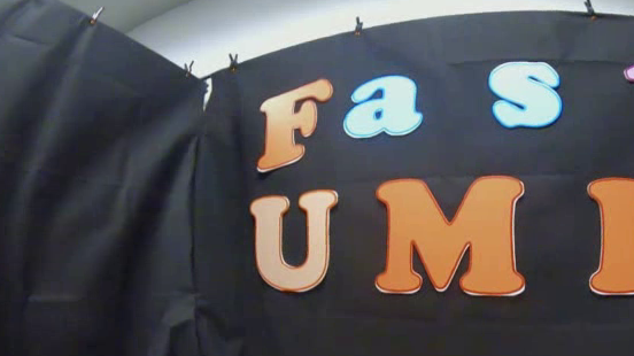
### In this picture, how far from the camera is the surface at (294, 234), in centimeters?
109 cm.

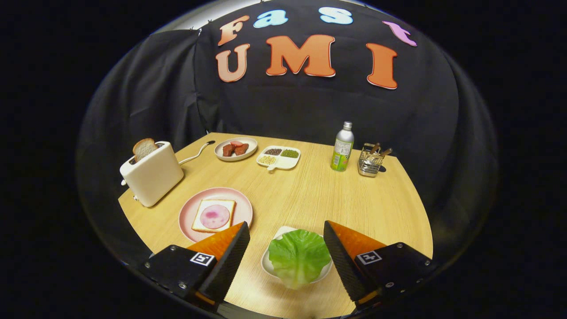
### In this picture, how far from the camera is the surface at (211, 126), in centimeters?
107 cm.

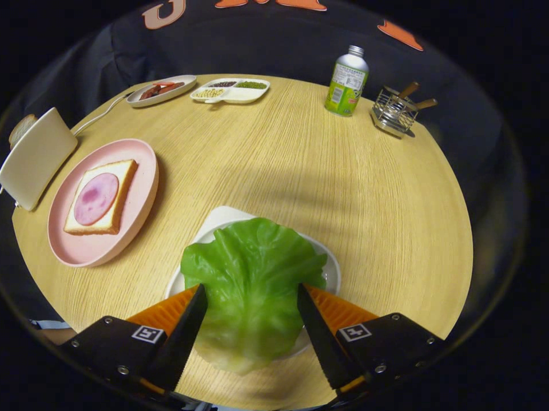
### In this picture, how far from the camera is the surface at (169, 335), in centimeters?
6 cm.

